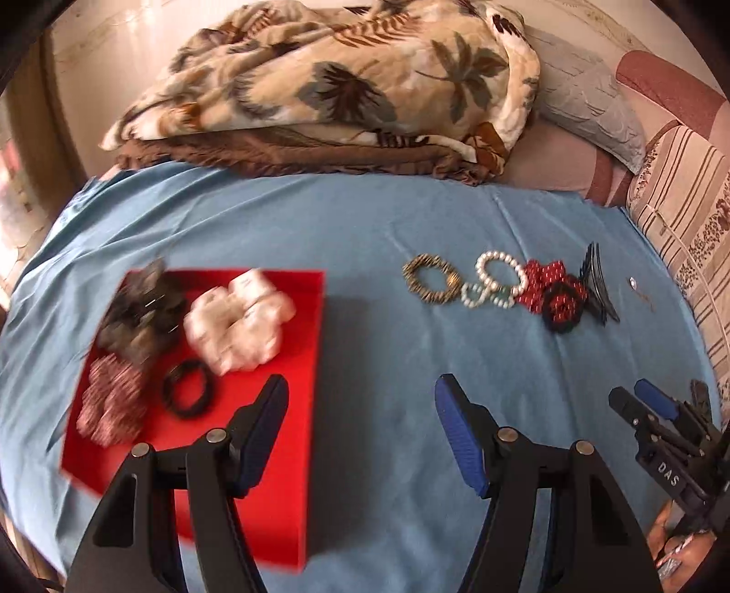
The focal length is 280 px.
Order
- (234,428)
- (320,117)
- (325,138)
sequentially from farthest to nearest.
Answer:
(325,138), (320,117), (234,428)

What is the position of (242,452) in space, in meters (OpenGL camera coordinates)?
(-0.035, -0.042, -0.068)

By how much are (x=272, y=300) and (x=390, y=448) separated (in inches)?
5.86

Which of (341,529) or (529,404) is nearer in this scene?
(341,529)

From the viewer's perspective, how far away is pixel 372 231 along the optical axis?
0.331 m

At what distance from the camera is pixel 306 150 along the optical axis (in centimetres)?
38.9

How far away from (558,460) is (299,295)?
0.242 meters

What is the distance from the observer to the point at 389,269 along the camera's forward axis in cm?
29.6

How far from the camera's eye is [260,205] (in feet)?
1.164

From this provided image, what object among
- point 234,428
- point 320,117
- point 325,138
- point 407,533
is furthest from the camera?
point 325,138

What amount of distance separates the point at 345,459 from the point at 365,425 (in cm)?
3.1

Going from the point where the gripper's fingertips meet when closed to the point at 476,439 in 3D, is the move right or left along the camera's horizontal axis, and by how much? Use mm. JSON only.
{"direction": "right", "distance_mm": 35}

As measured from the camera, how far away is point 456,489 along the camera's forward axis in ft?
0.562

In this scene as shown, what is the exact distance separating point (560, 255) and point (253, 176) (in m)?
0.498

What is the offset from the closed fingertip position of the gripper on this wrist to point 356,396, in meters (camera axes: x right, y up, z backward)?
(-0.005, -0.037, -0.086)

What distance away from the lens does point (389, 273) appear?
0.963 ft

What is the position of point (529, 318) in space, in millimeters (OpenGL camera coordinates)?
(180, -13, -267)

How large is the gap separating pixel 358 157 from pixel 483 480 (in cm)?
44.5

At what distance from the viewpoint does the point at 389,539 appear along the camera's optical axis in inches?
5.78

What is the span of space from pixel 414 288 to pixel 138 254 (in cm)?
36.5

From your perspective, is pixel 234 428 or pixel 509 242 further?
pixel 509 242

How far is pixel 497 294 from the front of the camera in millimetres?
283

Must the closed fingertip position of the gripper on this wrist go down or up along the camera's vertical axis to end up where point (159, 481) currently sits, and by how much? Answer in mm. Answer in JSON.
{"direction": "down", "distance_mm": 17}

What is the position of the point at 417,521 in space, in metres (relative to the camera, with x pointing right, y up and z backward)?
(0.039, -0.155, -0.156)

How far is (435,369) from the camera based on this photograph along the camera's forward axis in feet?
0.765

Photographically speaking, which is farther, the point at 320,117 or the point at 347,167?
the point at 347,167

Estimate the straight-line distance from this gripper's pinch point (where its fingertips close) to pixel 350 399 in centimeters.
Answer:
9.3
